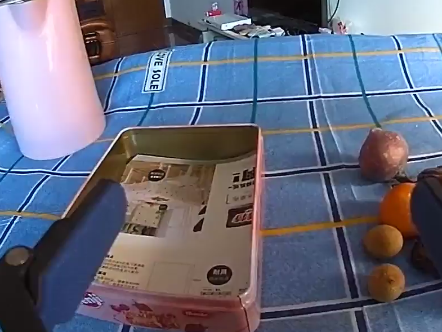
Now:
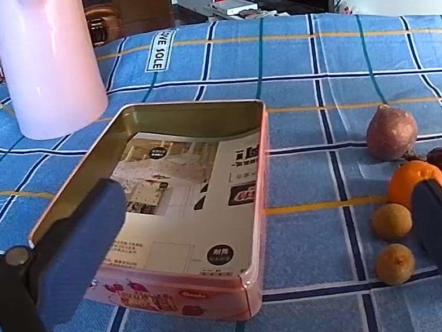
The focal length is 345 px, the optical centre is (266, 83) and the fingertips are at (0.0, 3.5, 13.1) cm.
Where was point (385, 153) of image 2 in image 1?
[377, 174]
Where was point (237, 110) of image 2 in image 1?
[234, 134]
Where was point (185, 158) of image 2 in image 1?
[183, 180]
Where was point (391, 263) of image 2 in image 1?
[382, 281]
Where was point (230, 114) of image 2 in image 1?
[226, 137]
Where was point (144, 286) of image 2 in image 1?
[149, 305]
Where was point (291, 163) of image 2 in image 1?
[286, 185]
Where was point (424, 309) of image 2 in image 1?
[414, 324]
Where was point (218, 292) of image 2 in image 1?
[218, 311]
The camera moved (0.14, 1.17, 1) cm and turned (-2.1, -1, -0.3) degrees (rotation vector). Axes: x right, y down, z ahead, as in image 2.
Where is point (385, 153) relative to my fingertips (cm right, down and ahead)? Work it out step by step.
Match in image 1: (377, 174)
Lens distortion: too large to triangulate
Depth by eye ≈ 28.5 cm
Right of the camera ≈ 10.4 cm
Down from the camera ≈ 6.1 cm
From the fingertips = (right, down, depth) − fingertips = (10.4, 6.1, 28.5) − (0.0, 3.5, 13.1) = (10.4, 2.6, 15.4) cm
Between the fingers? no
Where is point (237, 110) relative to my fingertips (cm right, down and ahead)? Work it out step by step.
Match in image 1: (234, 134)
Lens distortion: small
Corrected for the turn = (234, 134) rotated by (2.1, 1, 0.3) degrees = (240, 121)
Parallax in y = 121 − 110 = 11 px
Pixels from centre = 121 − 83 = 38 px
Depth = (focal length × move down − pixels from centre × move ahead) / parallax = (345 × 1.17 − 38 × 1) / 11 = (403.65 − 38) / 11 = 365.65 / 11 = 33.2 cm
Right of the camera = (x − centre x) × depth / focal length = (237 − 266) × 33.2 / 345 = -2.8 cm
Down from the camera = (y − centre y) × depth / focal length = (110 − 83) × 33.2 / 345 = 2.6 cm
From the fingertips = (right, down, depth) − fingertips = (-2.8, 2.6, 33.2) − (0.0, 3.5, 13.1) = (-2.8, -0.9, 20.1) cm
Between the fingers? no
